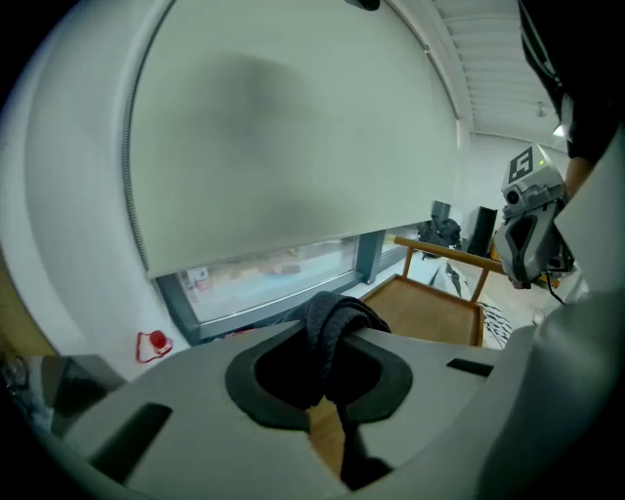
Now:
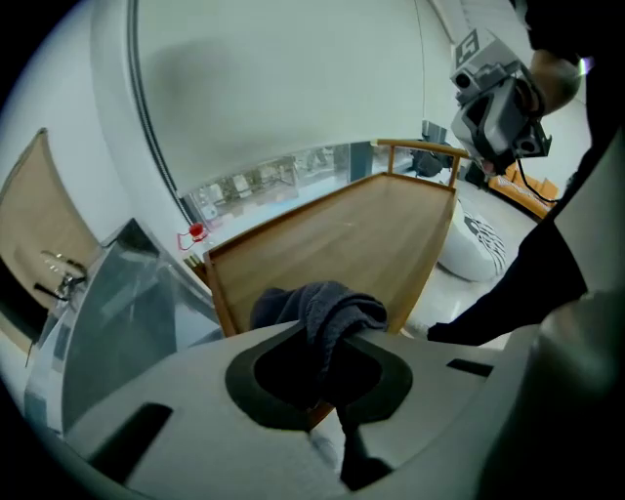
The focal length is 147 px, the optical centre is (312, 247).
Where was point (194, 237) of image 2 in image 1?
[157, 350]
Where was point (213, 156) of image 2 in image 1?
[198, 240]
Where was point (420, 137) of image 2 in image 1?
[430, 218]
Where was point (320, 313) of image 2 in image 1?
on the gripper
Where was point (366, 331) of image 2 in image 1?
on the gripper
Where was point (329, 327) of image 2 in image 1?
on the gripper
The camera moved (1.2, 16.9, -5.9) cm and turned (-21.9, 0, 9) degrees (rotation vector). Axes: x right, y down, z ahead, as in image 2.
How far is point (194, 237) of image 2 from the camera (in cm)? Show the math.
Match in image 1: (157, 350)
Lens distortion: too large to triangulate
Depth by eye ≈ 27.0 cm
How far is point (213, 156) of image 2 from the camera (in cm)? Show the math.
Match in image 1: (198, 240)
Lens distortion: too large to triangulate
Depth by eye ≈ 32.0 cm
